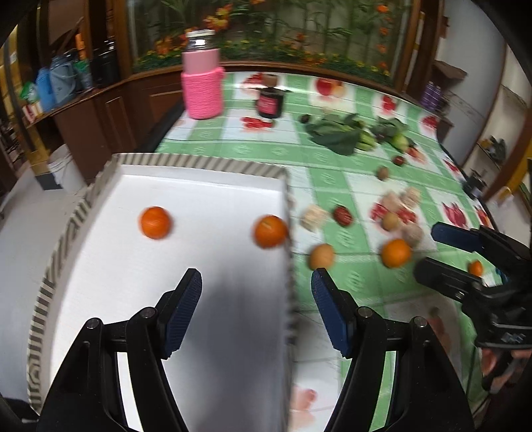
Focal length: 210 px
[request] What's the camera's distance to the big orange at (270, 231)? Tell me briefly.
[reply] It's roughly 18.0 cm from the lens.
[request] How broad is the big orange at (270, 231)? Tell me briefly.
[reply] It measures about 3.2 cm.
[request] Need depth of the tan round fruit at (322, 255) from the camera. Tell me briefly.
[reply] Around 17.8 cm.
